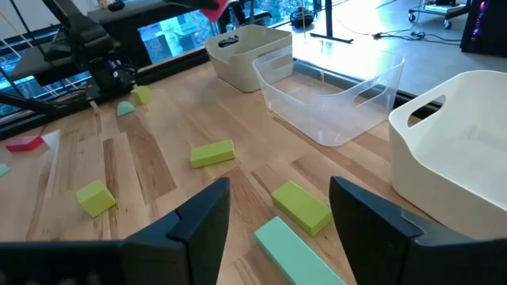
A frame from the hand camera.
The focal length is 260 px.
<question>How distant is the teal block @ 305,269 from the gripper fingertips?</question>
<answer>Roughly 13.1 cm.</answer>
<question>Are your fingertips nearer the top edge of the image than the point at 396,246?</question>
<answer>Yes.</answer>
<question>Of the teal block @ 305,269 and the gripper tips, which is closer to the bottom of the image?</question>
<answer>The teal block @ 305,269.</answer>
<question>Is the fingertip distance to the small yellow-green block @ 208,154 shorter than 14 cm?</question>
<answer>No</answer>
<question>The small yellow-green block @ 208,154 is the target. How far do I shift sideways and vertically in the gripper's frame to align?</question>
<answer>Left by 8.0 cm and down by 8.6 cm.</answer>
